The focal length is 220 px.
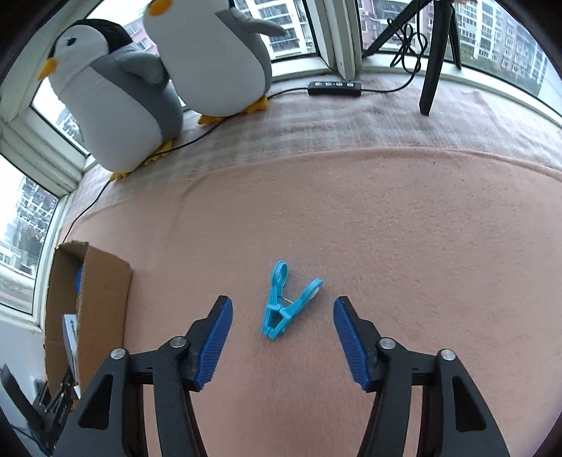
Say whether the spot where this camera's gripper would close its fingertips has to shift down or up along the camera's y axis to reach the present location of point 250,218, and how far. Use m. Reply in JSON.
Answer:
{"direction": "up", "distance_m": 0.059}

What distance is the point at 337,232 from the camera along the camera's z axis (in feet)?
0.520

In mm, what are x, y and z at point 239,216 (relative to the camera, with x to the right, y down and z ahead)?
(-37, -24, 186)

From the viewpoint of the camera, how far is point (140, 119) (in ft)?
0.680

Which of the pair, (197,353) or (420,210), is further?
(420,210)

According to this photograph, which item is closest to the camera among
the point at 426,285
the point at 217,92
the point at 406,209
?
the point at 426,285

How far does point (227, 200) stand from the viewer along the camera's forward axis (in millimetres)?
197

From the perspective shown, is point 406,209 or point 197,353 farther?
point 406,209

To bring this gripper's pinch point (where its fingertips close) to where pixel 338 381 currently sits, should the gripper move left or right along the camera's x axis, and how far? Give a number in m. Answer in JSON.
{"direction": "right", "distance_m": 0.036}

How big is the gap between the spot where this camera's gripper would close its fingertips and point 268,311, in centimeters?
1.6

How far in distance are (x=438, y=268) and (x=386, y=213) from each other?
2.30 inches

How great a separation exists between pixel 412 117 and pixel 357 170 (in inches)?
4.46

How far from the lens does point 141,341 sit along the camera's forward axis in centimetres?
16.9

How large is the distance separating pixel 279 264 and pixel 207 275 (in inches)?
2.67

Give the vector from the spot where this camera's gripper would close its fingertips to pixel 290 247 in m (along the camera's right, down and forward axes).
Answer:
(0.005, -0.034, 0.035)

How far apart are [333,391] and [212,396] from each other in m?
0.095

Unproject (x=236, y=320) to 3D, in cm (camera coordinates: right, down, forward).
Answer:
(-3.5, 5.8, 15.5)

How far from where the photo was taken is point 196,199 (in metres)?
0.209

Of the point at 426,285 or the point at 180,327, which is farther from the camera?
the point at 180,327

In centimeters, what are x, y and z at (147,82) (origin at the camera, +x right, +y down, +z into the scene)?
(-17.5, -21.0, 18.1)

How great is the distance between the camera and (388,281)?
0.136 m

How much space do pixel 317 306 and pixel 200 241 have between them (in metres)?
0.118

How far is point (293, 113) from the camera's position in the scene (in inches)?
8.84

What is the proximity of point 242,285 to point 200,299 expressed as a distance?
1.58 inches

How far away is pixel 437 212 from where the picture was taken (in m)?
0.141

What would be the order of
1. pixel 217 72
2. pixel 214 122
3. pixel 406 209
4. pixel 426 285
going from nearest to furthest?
pixel 426 285 → pixel 406 209 → pixel 217 72 → pixel 214 122

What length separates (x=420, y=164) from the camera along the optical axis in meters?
0.159
